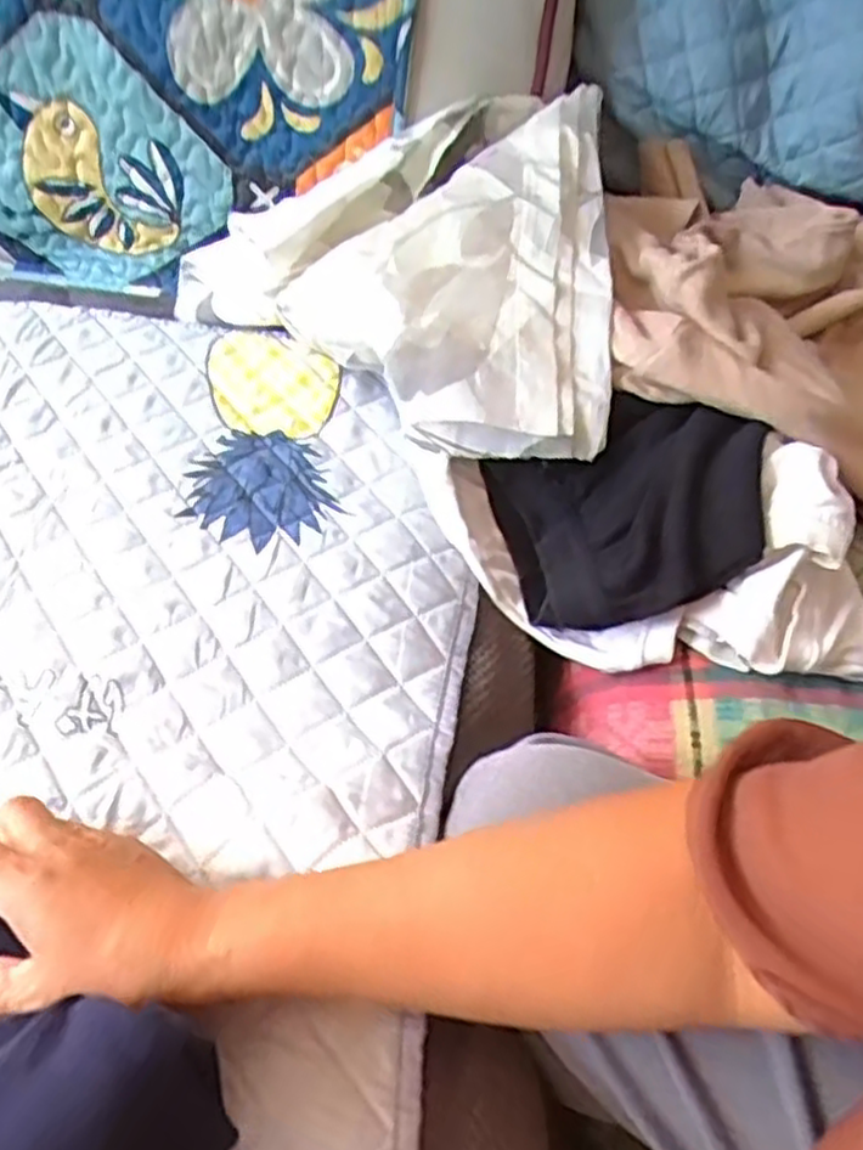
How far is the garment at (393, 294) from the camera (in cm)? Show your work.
Endpoints: (179, 277), (611, 277)
Actual size ~ 31.9 cm
Size in pixels = 611 - 179 = 432 px
Focal length ~ 890 px
Distance from the camera = focal length * actual size / size in pixels = 890 * 31.9 / 432 = 65.7 cm
